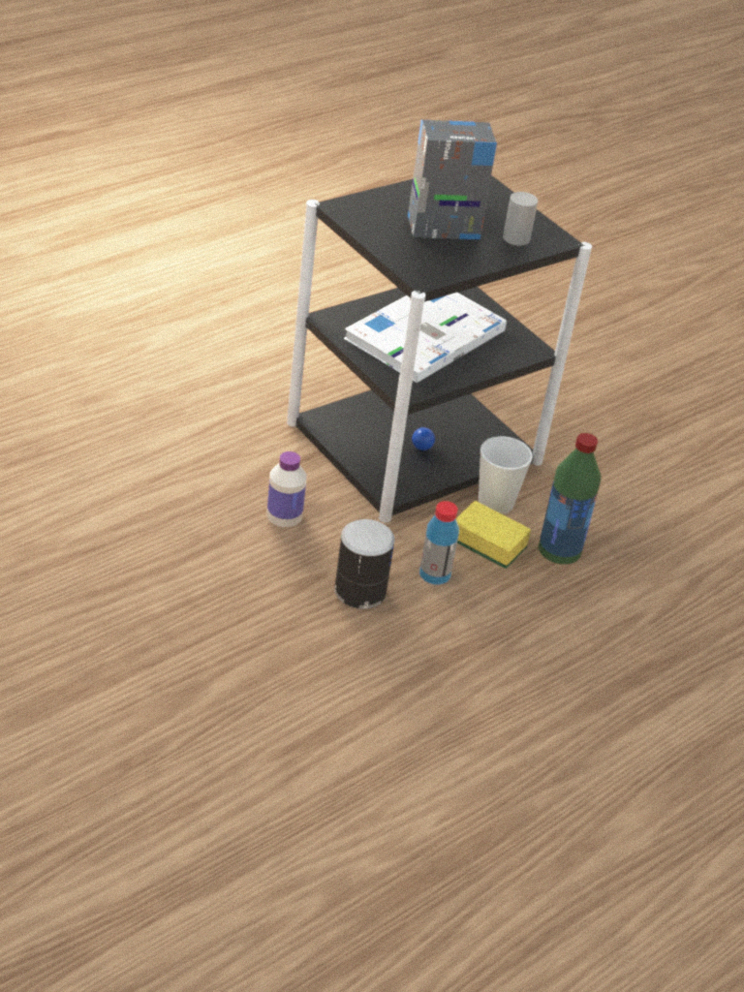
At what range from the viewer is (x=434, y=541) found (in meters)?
2.190

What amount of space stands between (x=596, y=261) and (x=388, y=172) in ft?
1.571

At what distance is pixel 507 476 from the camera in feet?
7.585

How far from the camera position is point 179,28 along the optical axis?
11.703 feet

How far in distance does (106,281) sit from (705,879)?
1.484 meters

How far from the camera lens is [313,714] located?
2.027 m

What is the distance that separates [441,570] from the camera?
222.2 cm

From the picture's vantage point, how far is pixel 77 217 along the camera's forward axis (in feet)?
9.501

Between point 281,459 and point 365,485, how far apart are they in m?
0.176

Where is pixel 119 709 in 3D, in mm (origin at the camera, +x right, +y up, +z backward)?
(-324, -274, -1998)

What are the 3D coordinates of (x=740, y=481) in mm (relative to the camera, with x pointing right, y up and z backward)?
(592, 23, -2500)

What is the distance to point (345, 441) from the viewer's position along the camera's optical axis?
2.444 metres

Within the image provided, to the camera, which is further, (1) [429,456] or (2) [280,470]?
(1) [429,456]

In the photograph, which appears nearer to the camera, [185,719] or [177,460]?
[185,719]

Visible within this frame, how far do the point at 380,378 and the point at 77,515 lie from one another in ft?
1.592

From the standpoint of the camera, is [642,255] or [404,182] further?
[642,255]

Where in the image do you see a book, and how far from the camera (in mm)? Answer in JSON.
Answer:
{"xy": [439, 332], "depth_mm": 2328}

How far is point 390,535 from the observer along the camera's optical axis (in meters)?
2.144

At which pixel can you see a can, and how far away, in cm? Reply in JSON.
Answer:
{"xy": [363, 564], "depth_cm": 212.4}
